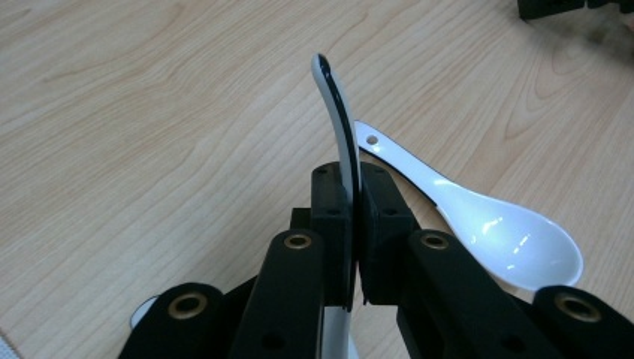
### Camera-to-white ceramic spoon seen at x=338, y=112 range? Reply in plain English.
It's about 3.6 in away.

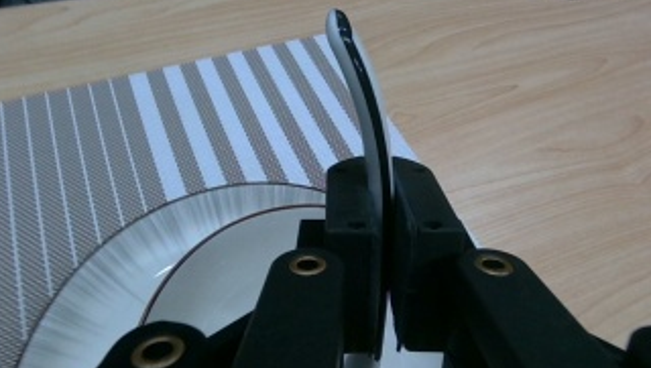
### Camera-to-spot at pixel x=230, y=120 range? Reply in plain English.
It's about 11.1 in away.

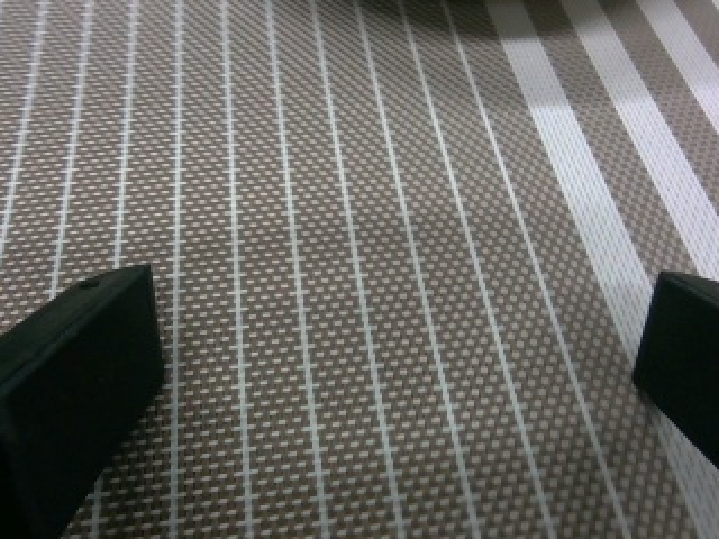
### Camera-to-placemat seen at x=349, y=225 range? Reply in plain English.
It's about 4.3 in away.

